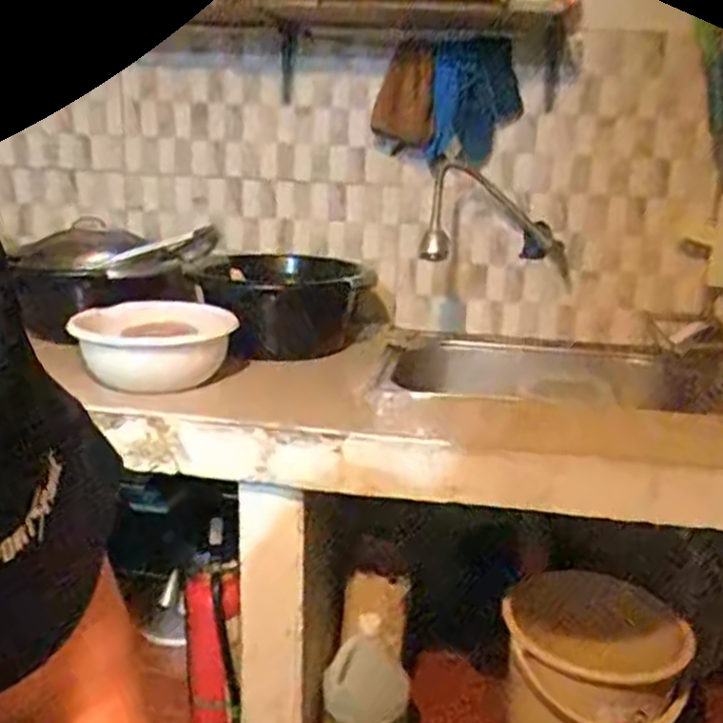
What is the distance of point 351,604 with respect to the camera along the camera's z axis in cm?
134.5

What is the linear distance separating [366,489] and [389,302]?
64.1cm

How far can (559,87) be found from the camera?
163.8 centimetres

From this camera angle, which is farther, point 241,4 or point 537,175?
point 537,175

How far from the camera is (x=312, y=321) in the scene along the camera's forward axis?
5.099ft

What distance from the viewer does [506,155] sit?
165.3 cm

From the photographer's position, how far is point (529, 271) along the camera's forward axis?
5.452 ft

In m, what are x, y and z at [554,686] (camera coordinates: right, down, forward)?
(0.311, 0.524, 1.233)

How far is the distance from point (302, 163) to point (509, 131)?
0.457 m

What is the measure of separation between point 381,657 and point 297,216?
3.017 ft

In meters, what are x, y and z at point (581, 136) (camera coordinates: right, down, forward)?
(0.469, -0.479, 1.626)

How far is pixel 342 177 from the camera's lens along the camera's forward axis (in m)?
1.693

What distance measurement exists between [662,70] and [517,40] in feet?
1.403

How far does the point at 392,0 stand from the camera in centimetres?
137.8

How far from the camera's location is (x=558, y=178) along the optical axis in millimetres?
1670

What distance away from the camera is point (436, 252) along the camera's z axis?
1.395 m

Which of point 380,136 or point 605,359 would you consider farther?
point 380,136

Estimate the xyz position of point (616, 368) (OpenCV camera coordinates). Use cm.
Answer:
(50.3, 1.4, 150.5)

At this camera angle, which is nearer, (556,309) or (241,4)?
(241,4)

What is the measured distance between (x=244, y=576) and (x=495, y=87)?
1130 millimetres

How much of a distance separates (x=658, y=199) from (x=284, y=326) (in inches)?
33.38
